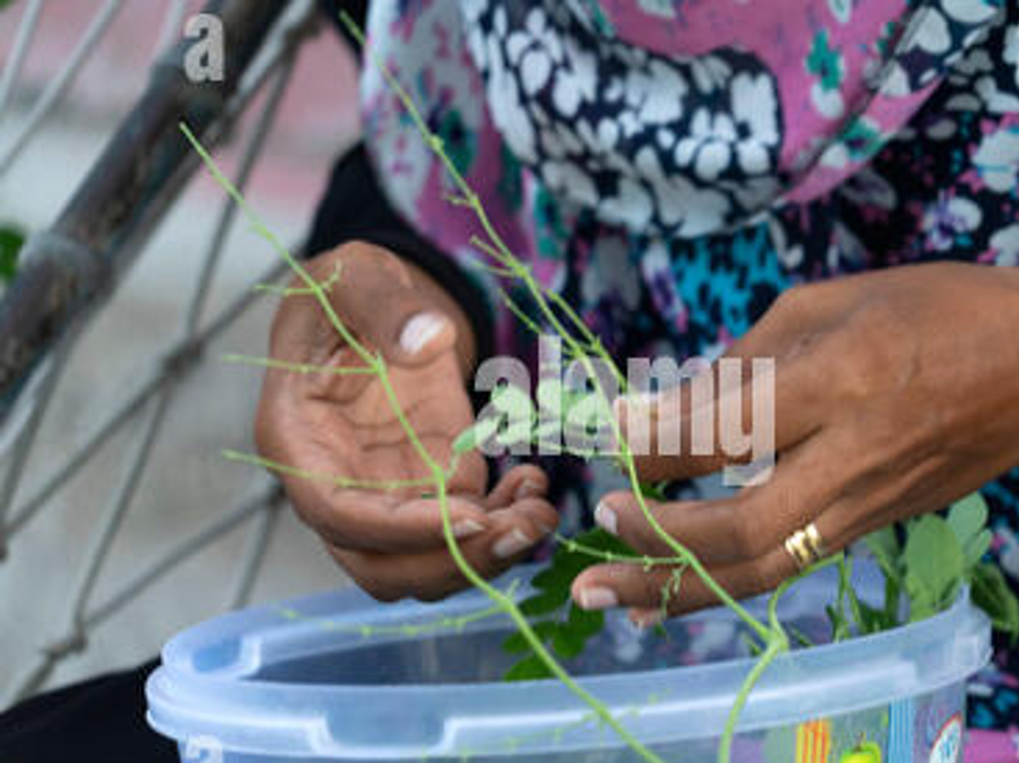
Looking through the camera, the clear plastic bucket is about 642 mm away.
